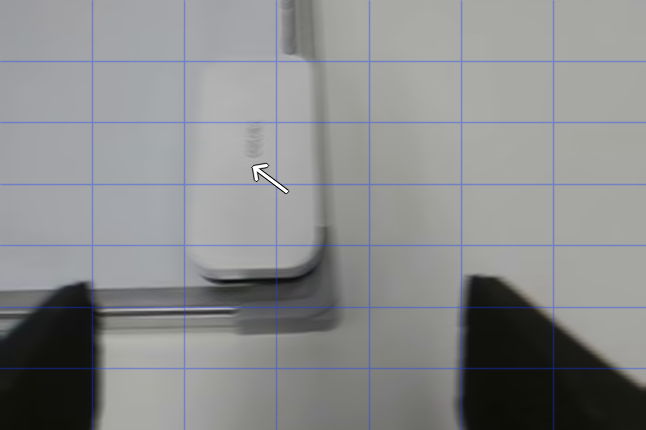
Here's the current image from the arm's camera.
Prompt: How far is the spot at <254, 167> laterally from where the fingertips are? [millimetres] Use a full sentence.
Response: In the left-right direction, the spot at <254, 167> is displaced from the claw by 7 millimetres left.

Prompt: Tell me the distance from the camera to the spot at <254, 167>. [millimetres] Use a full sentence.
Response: The estimated depth of the spot at <254, 167> from the camera is 353 millimetres.

